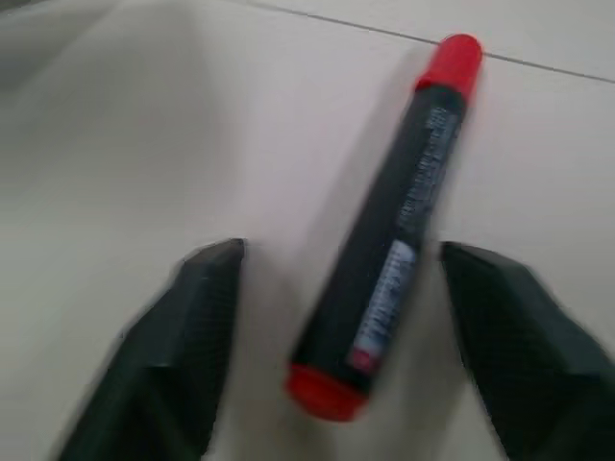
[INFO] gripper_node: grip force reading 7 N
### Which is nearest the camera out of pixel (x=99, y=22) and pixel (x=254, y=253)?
pixel (x=254, y=253)

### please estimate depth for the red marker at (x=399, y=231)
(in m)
0.090m

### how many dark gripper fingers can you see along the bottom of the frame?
There are two dark gripper fingers.

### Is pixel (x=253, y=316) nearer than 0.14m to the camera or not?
yes

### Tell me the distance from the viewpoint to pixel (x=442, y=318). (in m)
0.095m

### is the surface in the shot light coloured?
Yes, it's whitish.

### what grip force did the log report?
7 N

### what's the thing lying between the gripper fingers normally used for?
It's a marker, used for writing or drawing.

